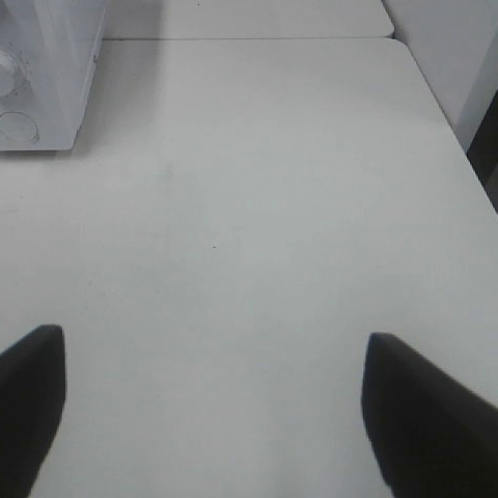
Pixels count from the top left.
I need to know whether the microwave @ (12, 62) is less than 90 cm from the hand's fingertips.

yes

